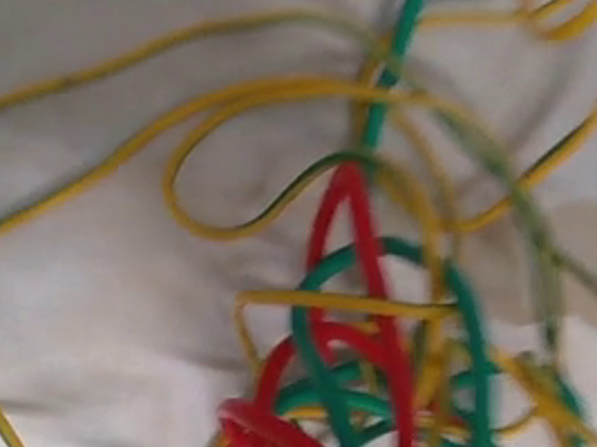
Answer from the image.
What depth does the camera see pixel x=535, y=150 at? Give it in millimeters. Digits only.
166
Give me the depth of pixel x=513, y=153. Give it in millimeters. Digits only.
164
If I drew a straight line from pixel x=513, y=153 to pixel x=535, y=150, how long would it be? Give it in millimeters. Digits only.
5
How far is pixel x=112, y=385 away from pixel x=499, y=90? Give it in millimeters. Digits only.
86
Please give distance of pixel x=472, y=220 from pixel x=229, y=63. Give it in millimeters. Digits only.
53
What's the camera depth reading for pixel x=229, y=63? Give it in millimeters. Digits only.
144
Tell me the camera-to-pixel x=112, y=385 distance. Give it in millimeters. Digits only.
146
